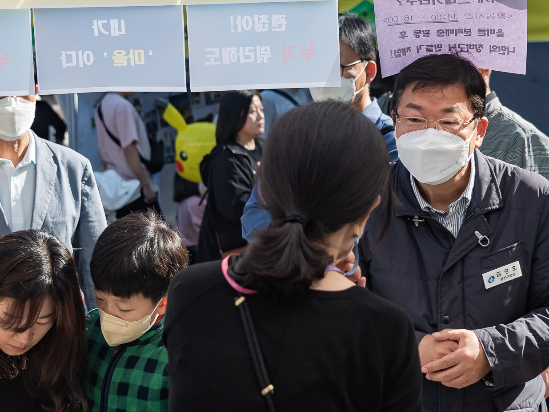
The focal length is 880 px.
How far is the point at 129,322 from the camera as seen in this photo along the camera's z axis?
7.31ft

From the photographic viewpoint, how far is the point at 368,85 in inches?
129

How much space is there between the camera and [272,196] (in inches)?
53.5

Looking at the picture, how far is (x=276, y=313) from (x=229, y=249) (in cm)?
318

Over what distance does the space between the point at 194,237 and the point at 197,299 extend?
4539 mm

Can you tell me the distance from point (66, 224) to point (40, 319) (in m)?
1.30

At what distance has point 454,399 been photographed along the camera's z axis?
2251 millimetres

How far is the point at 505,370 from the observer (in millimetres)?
2104

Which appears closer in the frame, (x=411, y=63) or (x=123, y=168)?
(x=411, y=63)

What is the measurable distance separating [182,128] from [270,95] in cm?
75

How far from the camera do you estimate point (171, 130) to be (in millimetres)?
6711

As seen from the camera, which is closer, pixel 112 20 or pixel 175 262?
pixel 175 262

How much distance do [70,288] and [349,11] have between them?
3.21 meters

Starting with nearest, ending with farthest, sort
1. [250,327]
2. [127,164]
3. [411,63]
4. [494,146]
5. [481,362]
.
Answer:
[250,327] → [481,362] → [411,63] → [494,146] → [127,164]

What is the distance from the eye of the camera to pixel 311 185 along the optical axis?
132cm

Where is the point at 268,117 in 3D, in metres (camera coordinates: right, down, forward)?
(-0.04, -0.58, 5.81)

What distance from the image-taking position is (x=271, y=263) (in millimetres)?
1285

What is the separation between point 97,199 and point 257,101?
1520 mm

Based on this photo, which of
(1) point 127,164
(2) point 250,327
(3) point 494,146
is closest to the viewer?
(2) point 250,327

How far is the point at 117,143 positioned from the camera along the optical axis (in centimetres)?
650

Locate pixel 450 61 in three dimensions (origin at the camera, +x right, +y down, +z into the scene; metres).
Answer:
(0.48, -0.39, 2.37)

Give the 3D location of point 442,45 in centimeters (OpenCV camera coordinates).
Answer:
(52, -50, 273)

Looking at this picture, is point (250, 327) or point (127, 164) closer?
point (250, 327)
